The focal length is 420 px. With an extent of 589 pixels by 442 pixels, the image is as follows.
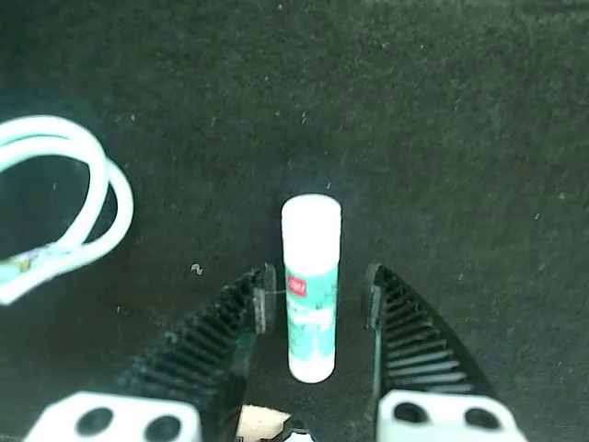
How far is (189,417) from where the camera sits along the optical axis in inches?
3.06

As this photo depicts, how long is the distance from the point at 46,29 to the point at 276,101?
0.268ft

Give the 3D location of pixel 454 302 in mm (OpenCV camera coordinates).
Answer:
(75, 40, 191)

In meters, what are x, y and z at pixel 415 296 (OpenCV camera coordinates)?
(0.034, 0.022, 0.113)

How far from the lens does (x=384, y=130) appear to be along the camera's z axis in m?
0.15

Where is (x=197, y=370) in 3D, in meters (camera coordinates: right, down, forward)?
(-0.021, 0.035, 0.094)

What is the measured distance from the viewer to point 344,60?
0.470 ft

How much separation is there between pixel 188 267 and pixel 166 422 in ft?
0.37

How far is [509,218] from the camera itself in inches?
6.68

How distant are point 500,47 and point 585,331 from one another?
5.57 inches

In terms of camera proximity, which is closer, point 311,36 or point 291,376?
point 311,36

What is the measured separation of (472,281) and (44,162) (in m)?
0.18

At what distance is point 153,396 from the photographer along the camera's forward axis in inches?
3.35

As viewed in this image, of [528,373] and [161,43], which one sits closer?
[161,43]

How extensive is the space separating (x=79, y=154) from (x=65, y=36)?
0.131 ft

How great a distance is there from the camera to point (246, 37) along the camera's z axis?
0.463ft

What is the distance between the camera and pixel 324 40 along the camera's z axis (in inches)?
5.53

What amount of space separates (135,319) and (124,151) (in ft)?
0.28

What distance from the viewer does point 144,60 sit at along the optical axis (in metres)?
0.15

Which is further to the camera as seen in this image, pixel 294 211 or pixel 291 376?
pixel 291 376

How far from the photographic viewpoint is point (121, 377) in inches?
3.53
